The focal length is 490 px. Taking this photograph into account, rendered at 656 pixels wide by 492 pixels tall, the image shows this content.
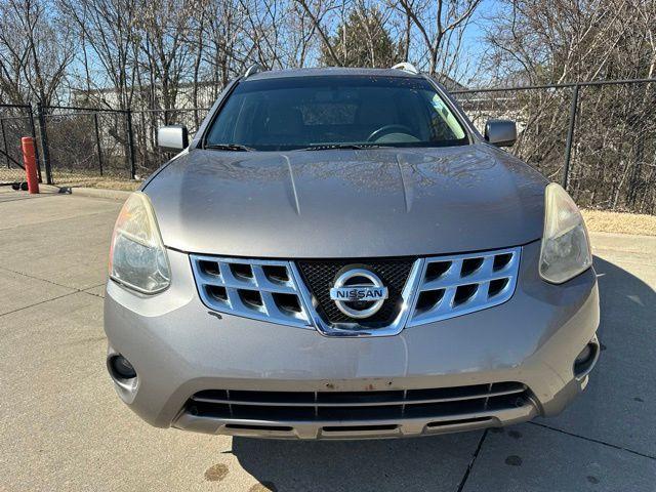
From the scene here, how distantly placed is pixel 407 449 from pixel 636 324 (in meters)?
2.16

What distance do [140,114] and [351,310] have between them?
44.3 feet

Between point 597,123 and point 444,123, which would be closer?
point 444,123

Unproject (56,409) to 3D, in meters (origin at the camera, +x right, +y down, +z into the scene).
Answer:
(-1.37, 0.82, 2.49)

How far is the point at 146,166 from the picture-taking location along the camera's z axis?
14141 millimetres

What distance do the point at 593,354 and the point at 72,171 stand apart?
50.7 ft

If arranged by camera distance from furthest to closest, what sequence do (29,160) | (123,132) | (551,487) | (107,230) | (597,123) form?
(123,132) > (29,160) > (597,123) > (107,230) > (551,487)

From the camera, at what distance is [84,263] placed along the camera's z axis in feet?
16.3

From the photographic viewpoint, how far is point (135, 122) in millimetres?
13711

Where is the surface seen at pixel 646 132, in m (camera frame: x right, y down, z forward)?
(4.89, -1.74, 7.58)

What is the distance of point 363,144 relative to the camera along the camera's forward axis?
2707 millimetres

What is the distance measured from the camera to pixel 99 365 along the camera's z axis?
2.92 m

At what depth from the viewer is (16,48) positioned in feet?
58.4

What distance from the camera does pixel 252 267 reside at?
5.26ft

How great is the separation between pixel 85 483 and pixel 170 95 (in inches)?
582

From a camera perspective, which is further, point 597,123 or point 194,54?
point 194,54

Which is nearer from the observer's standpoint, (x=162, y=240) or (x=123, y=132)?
(x=162, y=240)

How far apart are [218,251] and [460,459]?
4.44ft

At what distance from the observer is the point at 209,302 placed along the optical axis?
5.22 feet

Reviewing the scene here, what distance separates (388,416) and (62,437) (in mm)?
1616

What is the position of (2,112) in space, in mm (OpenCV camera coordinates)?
(-11261, -4628, 17062)

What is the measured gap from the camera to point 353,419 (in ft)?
5.16

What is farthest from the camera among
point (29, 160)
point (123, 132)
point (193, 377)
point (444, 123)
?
point (123, 132)
